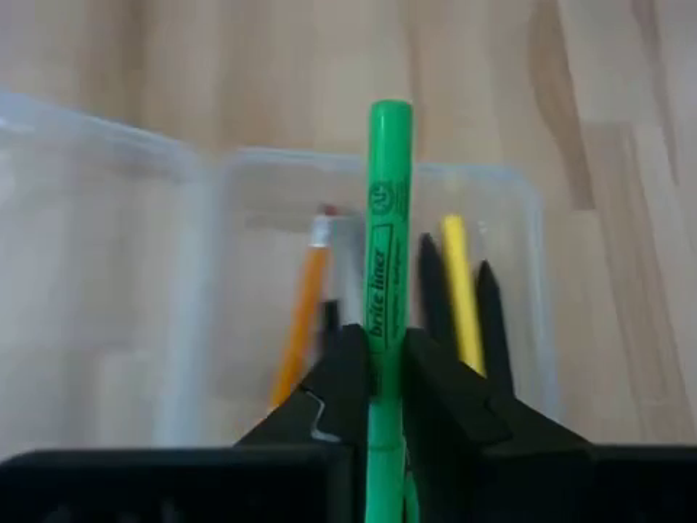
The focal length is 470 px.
Let me know the depth of the green highlighter pen at (384, 247).
a) 9 cm b) 6 cm
a)
What's the distance from my viewpoint to the spot at pixel (183, 305)?
a) 11 cm b) 21 cm c) 6 cm
b)
Identify whichever of the spot at pixel (219, 146) and the spot at pixel (99, 361) lies farther from the camera.
a) the spot at pixel (99, 361) b) the spot at pixel (219, 146)
b)
How much greater is the camera distance to the spot at pixel (661, 124) than to the orange pencil at (304, 311)?
a) 6 cm b) 8 cm c) 4 cm
a)
How far away does the spot at pixel (243, 180) sit from the point where this was shot?
a) 2 cm b) 5 cm c) 11 cm d) 23 cm
d)
What is the distance between the orange pencil at (304, 311) and the green highlighter pen at (384, 247), measured point to point?
a) 12 cm b) 7 cm
a)
Is the spot at pixel (166, 269) at less than 8 cm from the camera?
a) No b) Yes
a)
Give me the depth of the yellow pen at (461, 292).
a) 36 cm b) 22 cm c) 13 cm d) 8 cm
b)
